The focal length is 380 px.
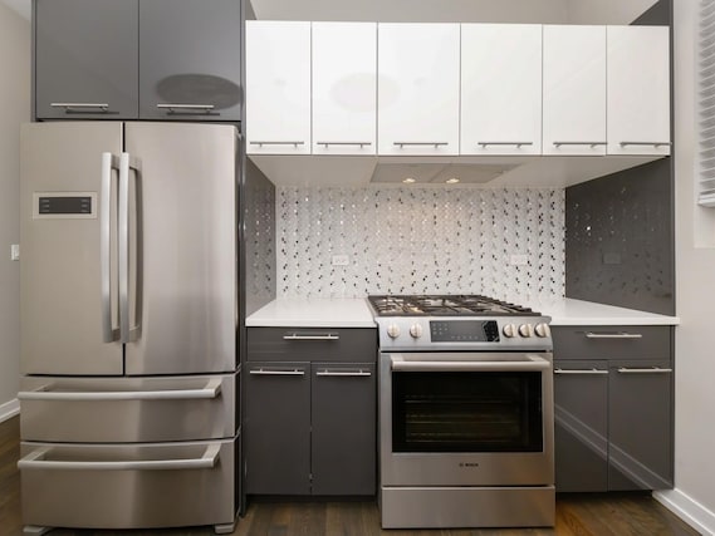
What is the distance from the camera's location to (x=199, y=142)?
1.60 meters

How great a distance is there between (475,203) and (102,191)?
2.06 meters

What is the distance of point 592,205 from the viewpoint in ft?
7.73

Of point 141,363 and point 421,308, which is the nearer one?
point 141,363

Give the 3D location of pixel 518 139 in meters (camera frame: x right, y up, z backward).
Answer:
(0.77, 0.62, -1.89)

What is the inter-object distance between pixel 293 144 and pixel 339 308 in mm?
862

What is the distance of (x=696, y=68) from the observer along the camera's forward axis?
182cm

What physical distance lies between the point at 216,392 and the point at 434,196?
68.4 inches

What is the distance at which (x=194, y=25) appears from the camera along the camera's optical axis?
169 centimetres

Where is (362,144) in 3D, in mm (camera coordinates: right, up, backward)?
(21, 587, -1838)

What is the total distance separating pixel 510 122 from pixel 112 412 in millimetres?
2218

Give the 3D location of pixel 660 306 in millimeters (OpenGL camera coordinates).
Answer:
(1469, -189, -1941)

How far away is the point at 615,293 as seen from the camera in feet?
7.26

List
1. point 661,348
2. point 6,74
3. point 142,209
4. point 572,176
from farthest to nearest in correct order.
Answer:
point 6,74
point 572,176
point 661,348
point 142,209

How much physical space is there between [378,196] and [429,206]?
33 centimetres

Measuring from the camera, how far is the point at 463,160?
6.42ft

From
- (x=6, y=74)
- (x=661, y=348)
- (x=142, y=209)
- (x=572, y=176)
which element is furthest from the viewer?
(x=6, y=74)

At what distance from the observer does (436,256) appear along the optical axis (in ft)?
8.25

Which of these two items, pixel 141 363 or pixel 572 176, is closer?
pixel 141 363

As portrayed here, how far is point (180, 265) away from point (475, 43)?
1713 millimetres

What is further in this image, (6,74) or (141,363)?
(6,74)

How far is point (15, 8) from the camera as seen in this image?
9.13 feet

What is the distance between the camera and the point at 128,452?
1575 millimetres
